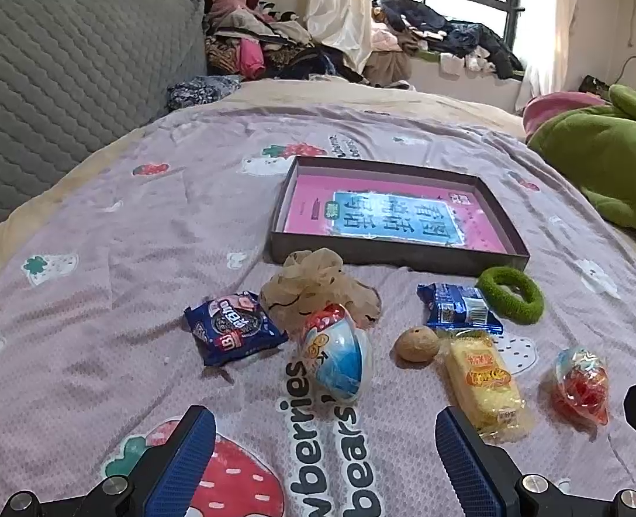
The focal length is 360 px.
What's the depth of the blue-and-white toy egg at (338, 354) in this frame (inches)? It's roughly 8.7 inches from the lens.
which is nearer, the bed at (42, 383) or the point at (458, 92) The bed at (42, 383).
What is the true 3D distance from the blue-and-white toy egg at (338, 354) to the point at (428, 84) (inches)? My estimate is 113.3 inches.
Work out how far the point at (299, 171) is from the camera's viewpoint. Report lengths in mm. I'd say 558 millimetres.
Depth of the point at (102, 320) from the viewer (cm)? I'd say 29.0 centimetres.
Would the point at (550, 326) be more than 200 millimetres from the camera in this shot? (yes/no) yes
